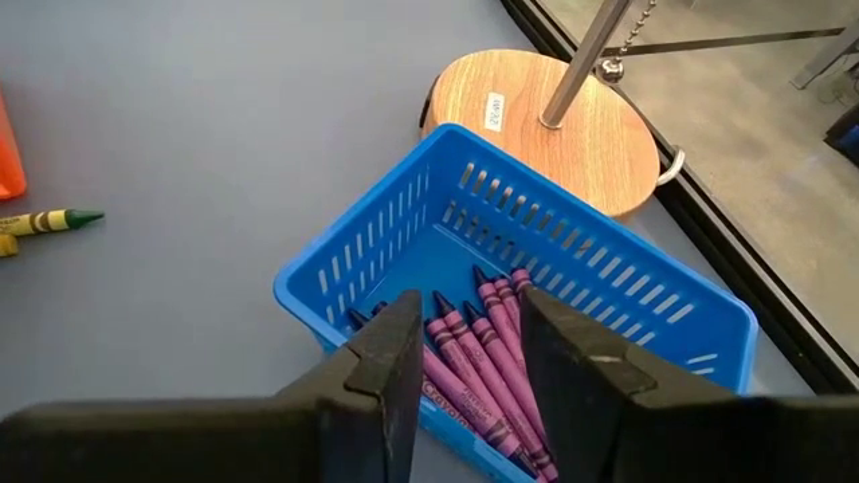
Is the gripper currently to the right of the blue tray seen at (363, 262), so that it must move left? (Y/N) Answer: Y
